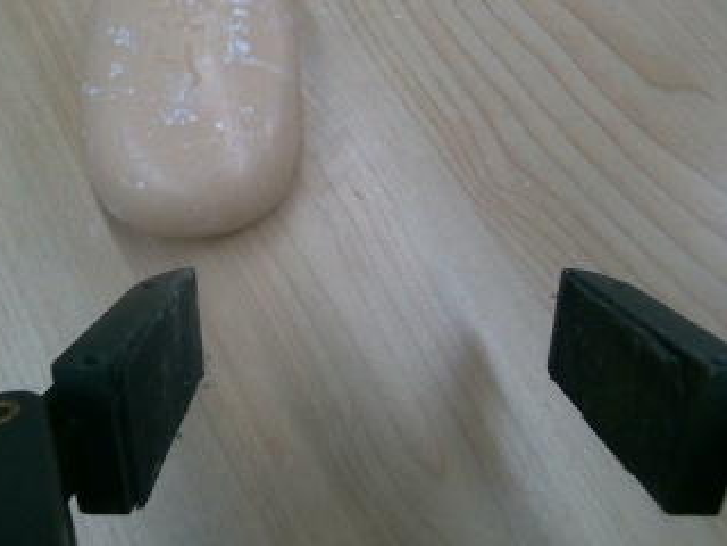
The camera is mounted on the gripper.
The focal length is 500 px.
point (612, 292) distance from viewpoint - 0.086 m
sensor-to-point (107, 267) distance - 0.131 m
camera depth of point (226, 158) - 0.115 m
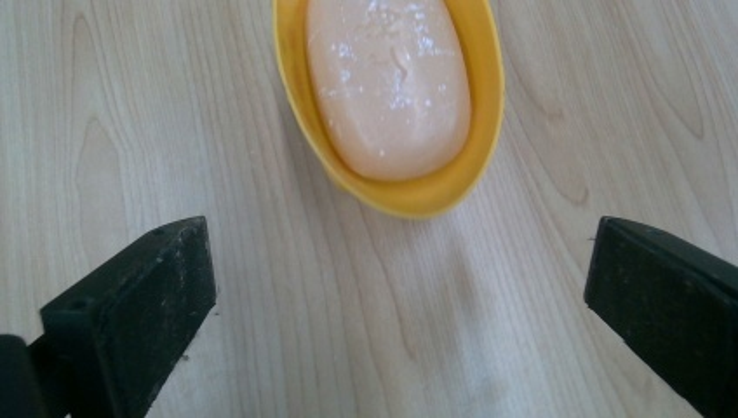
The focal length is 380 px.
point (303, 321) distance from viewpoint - 0.170 m
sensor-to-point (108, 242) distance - 0.179 m
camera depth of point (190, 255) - 0.082 m
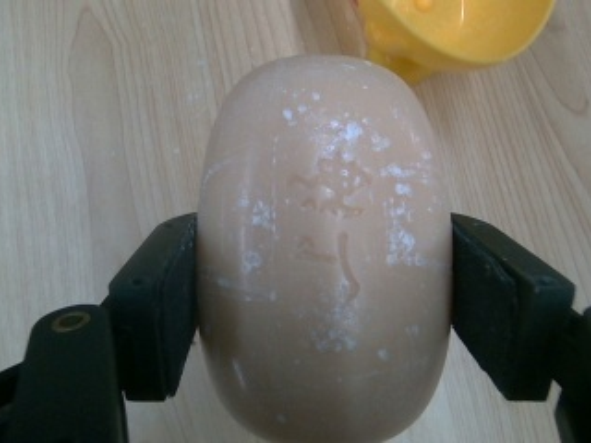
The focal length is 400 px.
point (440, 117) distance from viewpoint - 0.188 m
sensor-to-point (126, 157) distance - 0.184 m
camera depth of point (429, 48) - 0.143 m
